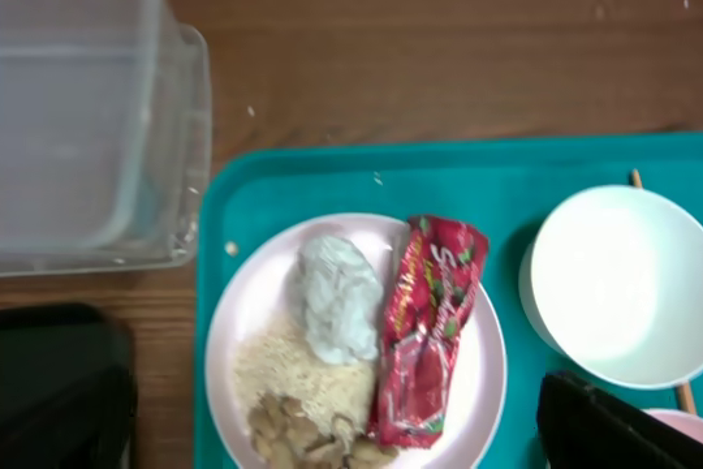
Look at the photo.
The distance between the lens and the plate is 27.9 cm.
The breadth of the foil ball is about 5.0 cm.
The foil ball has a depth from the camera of 26.0 cm.
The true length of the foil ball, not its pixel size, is 7.9 cm.
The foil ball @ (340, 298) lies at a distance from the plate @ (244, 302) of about 6.6 cm.
